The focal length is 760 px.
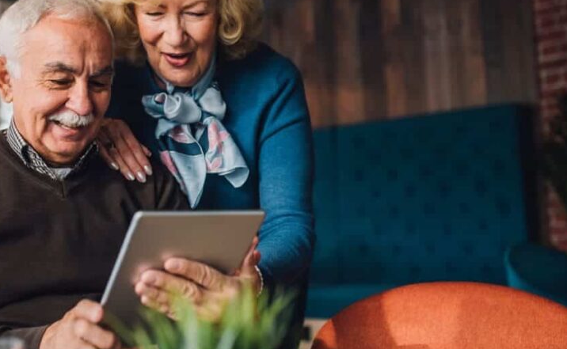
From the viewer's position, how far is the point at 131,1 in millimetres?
1677

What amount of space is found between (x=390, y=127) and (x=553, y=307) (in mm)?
4249

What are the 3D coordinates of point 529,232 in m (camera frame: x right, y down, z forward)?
(1.54, 0.36, 4.92)

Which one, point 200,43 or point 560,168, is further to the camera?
point 560,168

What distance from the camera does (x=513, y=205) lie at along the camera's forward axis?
16.0 ft

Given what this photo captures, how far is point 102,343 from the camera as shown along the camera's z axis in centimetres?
102

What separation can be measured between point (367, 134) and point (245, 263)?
173 inches

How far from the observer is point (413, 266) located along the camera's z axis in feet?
17.5

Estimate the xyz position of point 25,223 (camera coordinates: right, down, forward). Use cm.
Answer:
(-48, 9, 140)

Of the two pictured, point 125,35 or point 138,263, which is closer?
point 138,263

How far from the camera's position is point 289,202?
65.3 inches

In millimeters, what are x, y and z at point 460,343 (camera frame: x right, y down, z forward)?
(297, 285, 1312)

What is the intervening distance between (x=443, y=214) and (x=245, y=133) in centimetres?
364

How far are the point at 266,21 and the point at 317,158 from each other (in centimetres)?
146

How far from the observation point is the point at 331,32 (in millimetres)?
6042

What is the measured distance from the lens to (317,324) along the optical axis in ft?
14.8

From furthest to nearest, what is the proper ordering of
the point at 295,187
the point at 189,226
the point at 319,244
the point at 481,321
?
the point at 319,244
the point at 295,187
the point at 481,321
the point at 189,226

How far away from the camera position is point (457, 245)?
513 cm

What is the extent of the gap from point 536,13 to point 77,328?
470cm

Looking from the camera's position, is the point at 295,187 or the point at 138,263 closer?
the point at 138,263

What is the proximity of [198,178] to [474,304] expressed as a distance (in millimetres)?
673

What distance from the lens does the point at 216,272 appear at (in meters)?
1.09

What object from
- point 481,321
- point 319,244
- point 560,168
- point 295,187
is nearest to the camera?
point 481,321
